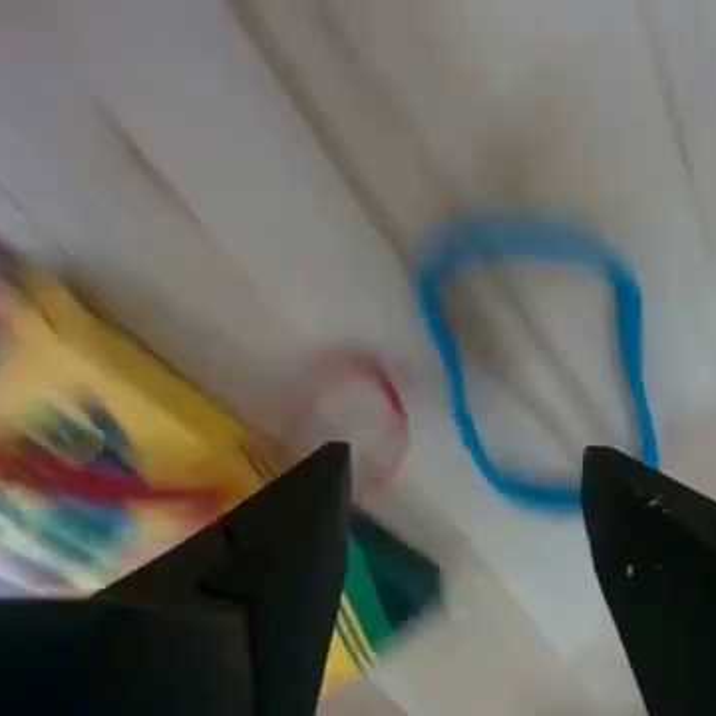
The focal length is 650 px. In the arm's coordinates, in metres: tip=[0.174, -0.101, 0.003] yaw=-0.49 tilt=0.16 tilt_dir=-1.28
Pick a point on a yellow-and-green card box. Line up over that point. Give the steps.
Yellow-and-green card box: at (70, 380)
Going straight down, the gripper lands at: (453, 413)
Error right in the image ≈ -0.065 m
Error up in the image ≈ 0.015 m
Image right, in the arm's axes = (cos(yaw), sin(yaw)) = (cos(-0.49), sin(-0.49)) = (0.882, -0.471)
Image up, in the arm's axes = (-sin(yaw), cos(yaw)) = (0.471, 0.882)
Move = error right × image right + error up × image up = -0.065 × (0.882, -0.471) + 0.015 × (0.471, 0.882) = (-0.050, 0.044) m
Target = tip + move = (0.174, -0.101) + (-0.050, 0.044) = (0.124, -0.057) m
Distance to move = √((-0.050)² + 0.044²) = 0.067 m
Already lined up (within 0.02 m)? 0.067 ≥ 0.02, so no
